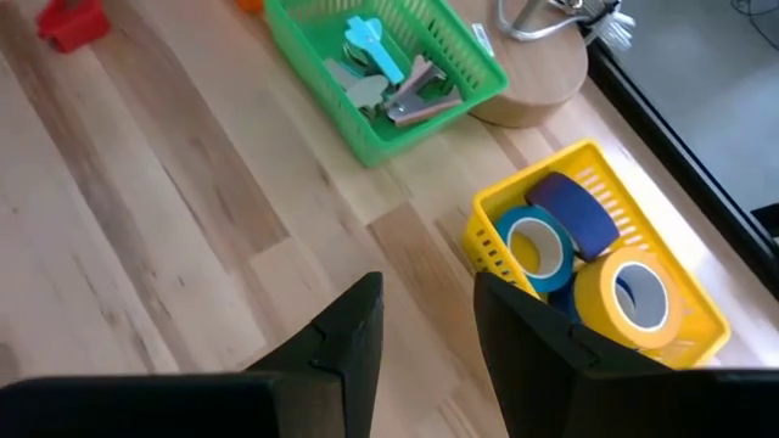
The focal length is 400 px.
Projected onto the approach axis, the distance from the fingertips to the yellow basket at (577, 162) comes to 17.8 centimetres.
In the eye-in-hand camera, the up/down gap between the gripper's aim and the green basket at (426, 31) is 8.5 centimetres up.
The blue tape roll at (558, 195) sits 17.1 centimetres from the gripper's fingertips.
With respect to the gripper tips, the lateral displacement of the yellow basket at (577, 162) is 11.5 centimetres to the right.
